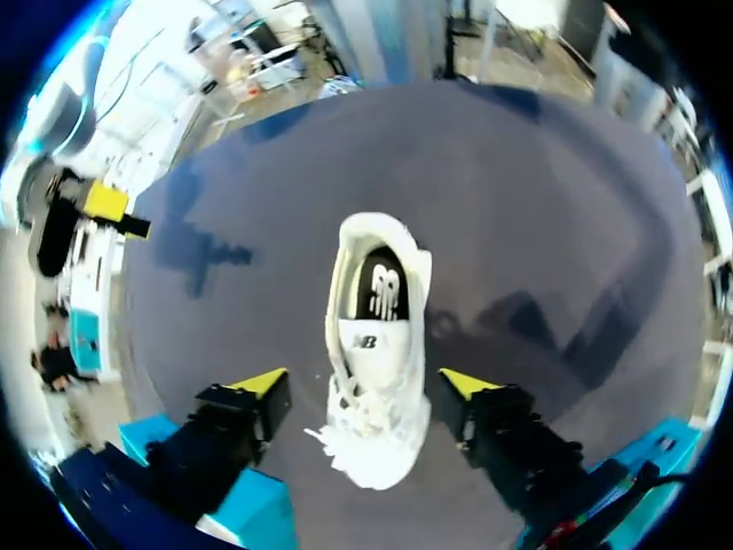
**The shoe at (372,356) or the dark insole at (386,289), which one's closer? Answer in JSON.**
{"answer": "shoe"}

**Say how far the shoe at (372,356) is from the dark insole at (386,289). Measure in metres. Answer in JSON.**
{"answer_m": 0.081}

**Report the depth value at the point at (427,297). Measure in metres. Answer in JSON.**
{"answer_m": 0.262}

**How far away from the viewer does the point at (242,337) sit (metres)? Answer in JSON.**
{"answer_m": 0.312}

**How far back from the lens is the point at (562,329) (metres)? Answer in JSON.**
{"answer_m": 0.216}

